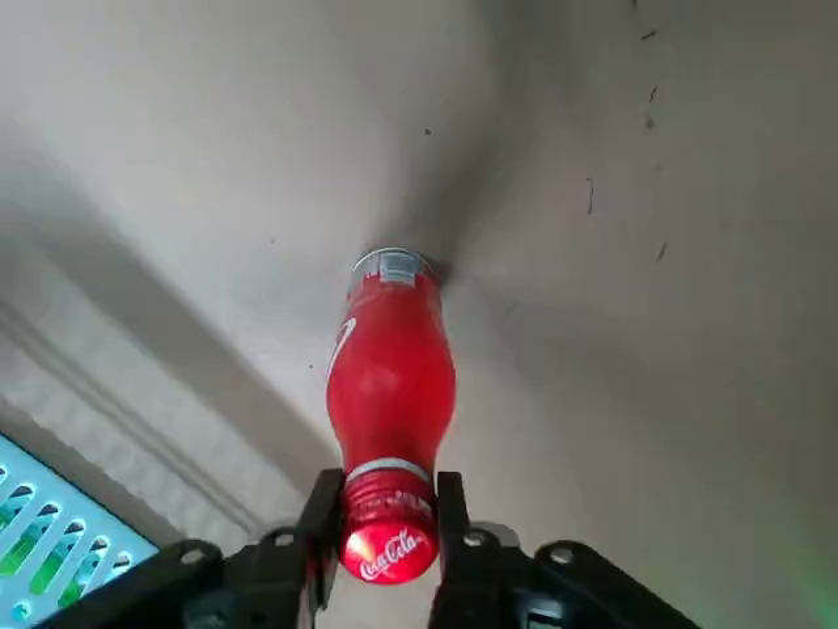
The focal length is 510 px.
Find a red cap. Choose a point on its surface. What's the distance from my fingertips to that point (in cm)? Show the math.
Where the fingertips would meet: pixel (393, 494), depth ≈ 15.6 cm
Red cap: pixel (388, 549), depth ≈ 12.6 cm
Ahead = object depth - fingertip depth = 12.6 - 15.6 = -3.0 cm
Right of the fingertips ≈ 0.0 cm
Down from the fingertips ≈ 0.4 cm
Straight-line distance = √(ahead² + right² + down²) = √((-3.0)² + 0.0² + 0.4²) = 3.0 cm
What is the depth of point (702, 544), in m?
0.410
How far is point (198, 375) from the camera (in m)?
0.316
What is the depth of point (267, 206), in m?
0.275
